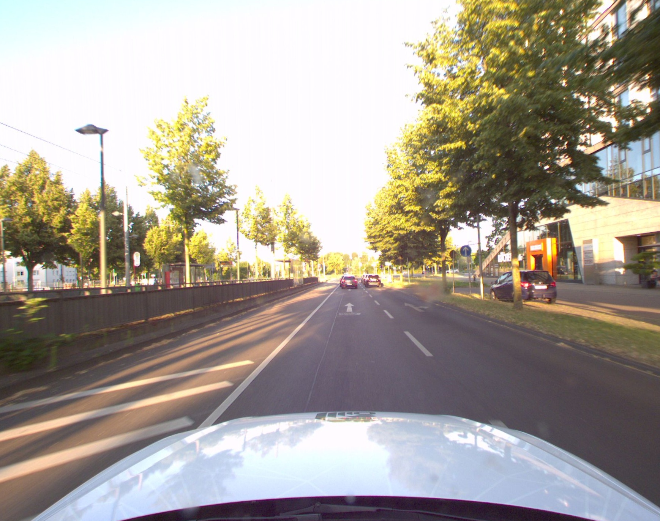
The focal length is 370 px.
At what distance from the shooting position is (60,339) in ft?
20.1

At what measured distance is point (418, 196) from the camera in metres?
21.0

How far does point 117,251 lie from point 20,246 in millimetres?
9996

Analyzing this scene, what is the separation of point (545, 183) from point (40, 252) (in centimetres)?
4118

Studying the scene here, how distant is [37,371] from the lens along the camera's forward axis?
574 cm

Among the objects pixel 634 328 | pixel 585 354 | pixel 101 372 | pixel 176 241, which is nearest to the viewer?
pixel 101 372

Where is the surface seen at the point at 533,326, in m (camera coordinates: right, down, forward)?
(5.21, 1.66, 9.21)

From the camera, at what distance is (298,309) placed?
1660cm

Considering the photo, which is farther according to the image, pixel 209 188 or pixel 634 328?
pixel 209 188

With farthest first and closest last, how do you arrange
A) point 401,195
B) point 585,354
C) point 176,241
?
point 176,241
point 401,195
point 585,354

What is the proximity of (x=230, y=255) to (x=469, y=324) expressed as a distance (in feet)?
155

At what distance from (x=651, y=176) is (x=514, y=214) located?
661 inches

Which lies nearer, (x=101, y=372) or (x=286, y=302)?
(x=101, y=372)

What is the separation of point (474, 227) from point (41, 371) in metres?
21.3

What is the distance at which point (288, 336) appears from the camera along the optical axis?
9242mm

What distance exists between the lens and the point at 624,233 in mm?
24739

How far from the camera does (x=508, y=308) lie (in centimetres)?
1296

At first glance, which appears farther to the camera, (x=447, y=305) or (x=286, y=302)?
(x=286, y=302)

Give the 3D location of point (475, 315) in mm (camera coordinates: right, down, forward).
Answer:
(5209, 1969, 12972)

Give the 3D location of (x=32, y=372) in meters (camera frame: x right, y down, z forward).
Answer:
(-4.54, 1.69, 5.71)

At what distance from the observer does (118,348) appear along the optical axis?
7.46 meters

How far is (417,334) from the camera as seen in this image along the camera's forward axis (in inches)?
357

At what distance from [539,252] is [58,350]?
38.4m
